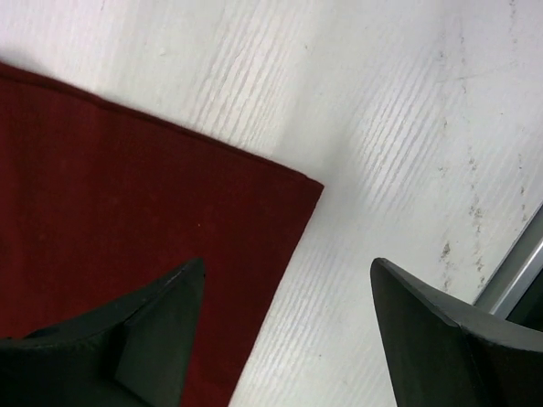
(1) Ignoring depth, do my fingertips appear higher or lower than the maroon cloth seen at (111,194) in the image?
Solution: Lower
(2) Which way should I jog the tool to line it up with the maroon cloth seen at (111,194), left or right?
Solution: Left
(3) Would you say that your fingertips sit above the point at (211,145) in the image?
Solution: No
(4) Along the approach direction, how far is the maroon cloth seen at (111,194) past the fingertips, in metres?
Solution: 0.055 metres
